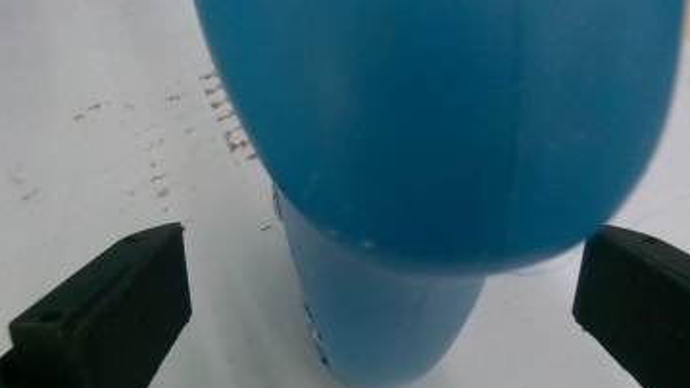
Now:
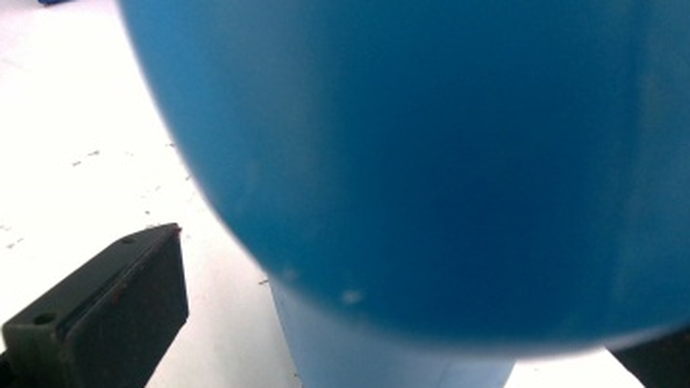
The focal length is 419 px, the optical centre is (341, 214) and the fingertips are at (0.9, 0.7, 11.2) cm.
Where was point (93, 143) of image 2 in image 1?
[92, 95]
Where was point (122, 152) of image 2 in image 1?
[123, 105]
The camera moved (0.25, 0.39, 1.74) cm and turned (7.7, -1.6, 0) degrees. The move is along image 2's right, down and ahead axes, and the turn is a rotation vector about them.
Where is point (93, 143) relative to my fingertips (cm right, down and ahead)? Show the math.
In image 1: (92, 95)
Lens distortion: small
Without the rotation = (92, 95) rotated by (-7.7, 1.6, 0) degrees = (114, 155)
Shift in x = 114 - 93 = 21 px
Pixels from centre = 114 - 341 = -227 px
Depth = (focal length · move right - pixels from centre · move ahead) / shift = (419 · 0.25 - (-227) · 1.74) / 21 = (104.75 - (-394.98)) / 21 = 499.73 / 21 = 23.8 cm
Right of the camera = (x - centre x) · depth / focal length = (93 - 341) · 23.8 / 419 = -14.1 cm
Down from the camera = (y - centre y) · depth / focal length = (143 - 214) · 23.8 / 419 = -4.0 cm
From the fingertips = (right, down, depth) - fingertips = (-14.1, -4.0, 23.8) - (0.9, 0.7, 11.2) = (-15.0, -4.7, 12.6) cm
Would closing now pinch that exact spot? no
